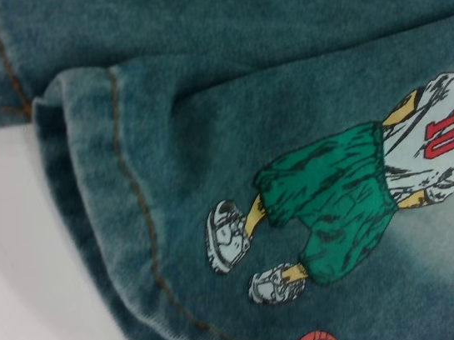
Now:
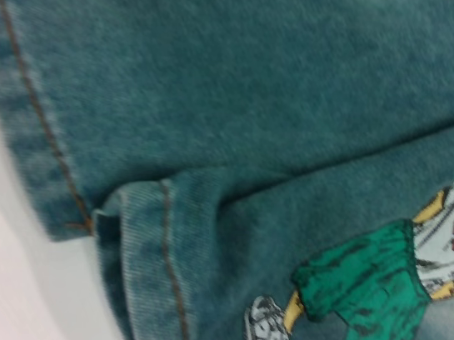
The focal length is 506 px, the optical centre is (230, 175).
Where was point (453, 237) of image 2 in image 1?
[425, 143]
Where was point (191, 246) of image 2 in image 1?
[143, 140]
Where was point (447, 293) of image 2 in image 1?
[416, 202]
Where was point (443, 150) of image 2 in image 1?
[422, 47]
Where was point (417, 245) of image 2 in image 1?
[387, 150]
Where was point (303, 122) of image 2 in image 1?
[273, 11]
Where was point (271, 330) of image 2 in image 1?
[233, 235]
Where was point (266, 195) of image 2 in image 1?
[229, 88]
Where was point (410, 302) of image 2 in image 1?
[376, 210]
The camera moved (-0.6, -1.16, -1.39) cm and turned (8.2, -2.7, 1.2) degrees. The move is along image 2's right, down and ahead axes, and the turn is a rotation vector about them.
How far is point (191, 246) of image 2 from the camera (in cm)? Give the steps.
In image 1: (143, 140)
Lens distortion: small
Corrected for the turn = (143, 140) rotated by (-8.2, 2.7, -1.2) degrees = (167, 214)
Parallax in y = 214 - 246 = -32 px
Pixels from centre = 214 - 175 = 39 px
Depth = (focal length * move down - pixels from centre * move ahead) / parallax = (506 * (-1.16) - 39 * (-1.39)) / (-32) = (-586.96 - (-54.21)) / (-32) = -532.75 / (-32) = 16.6 cm
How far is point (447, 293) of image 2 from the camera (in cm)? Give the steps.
In image 1: (416, 202)
Lens distortion: small
Corrected for the turn = (416, 202) rotated by (-8.2, 2.7, -1.2) degrees = (449, 273)
Parallax in y = 273 - 293 = -20 px
Pixels from centre = 273 - 175 = 98 px
Depth = (focal length * move down - pixels from centre * move ahead) / parallax = (506 * (-1.16) - 98 * (-1.39)) / (-20) = (-586.96 - (-136.22)) / (-20) = -450.74 / (-20) = 22.5 cm
